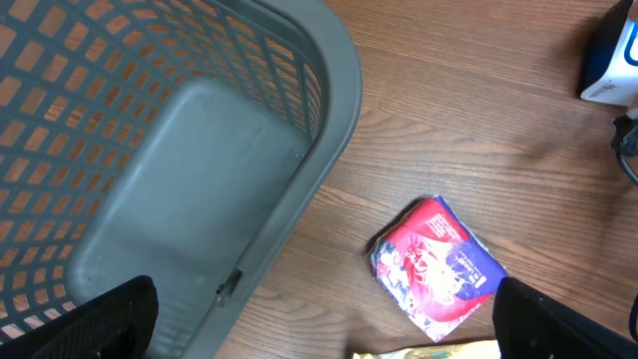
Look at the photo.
Would a gripper starting at the right edge of the image have less or more risk of hitting the grey basket at <164, 173> than one at the left edge?
=> less
Would turning the camera right swing it away from or toward the packet at <435, 268>?
=> toward
